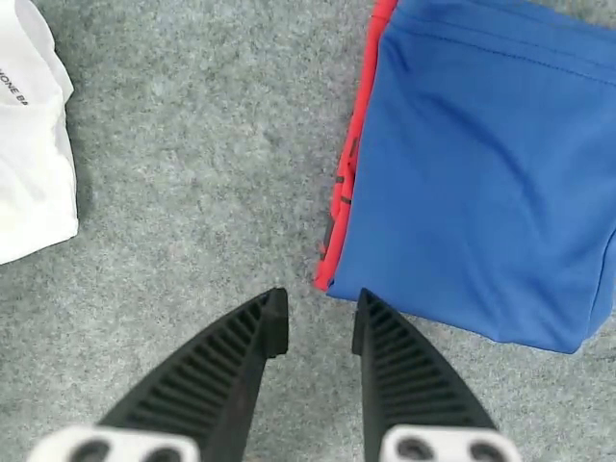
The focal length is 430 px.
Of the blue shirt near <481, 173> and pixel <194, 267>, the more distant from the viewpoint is pixel <194, 267>.
